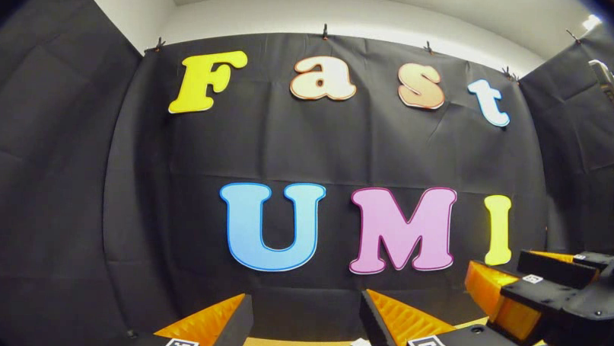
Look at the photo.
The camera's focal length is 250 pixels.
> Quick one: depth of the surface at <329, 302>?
0.715 m.
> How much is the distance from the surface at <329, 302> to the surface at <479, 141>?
0.931 m.
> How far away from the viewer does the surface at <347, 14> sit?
1.068 m.
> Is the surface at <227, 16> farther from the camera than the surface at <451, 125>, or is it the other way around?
The surface at <227, 16>.
